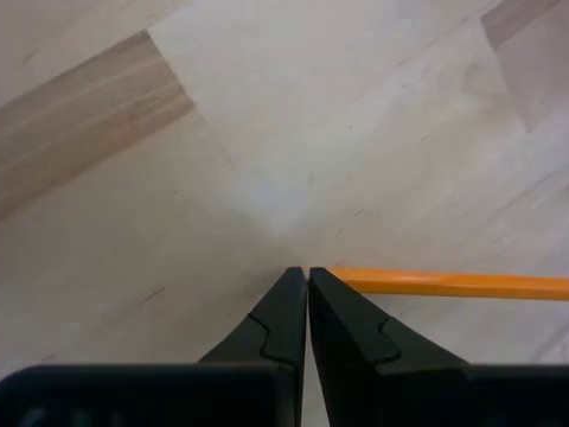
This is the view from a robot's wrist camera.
Measured from the camera, the orange pencil at pixel 483,286 is 116 mm away.
The surface at 468,286 is at a depth of 114 mm.
Seen from the camera, of the surface at 230,178 and the surface at 470,197 the further one is the surface at 470,197.
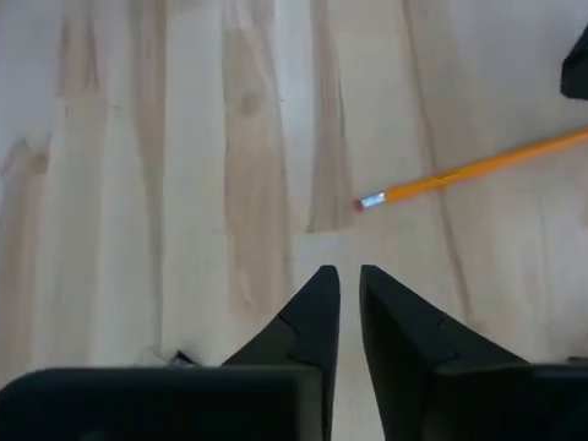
Measured from the camera, the surface at 299,123 is 284 mm away.
The pale wooden table at pixel 150,147 is at a depth of 297 mm.
Seen from the camera, of the surface at 140,83 and the surface at 526,52 the further one is the surface at 140,83.
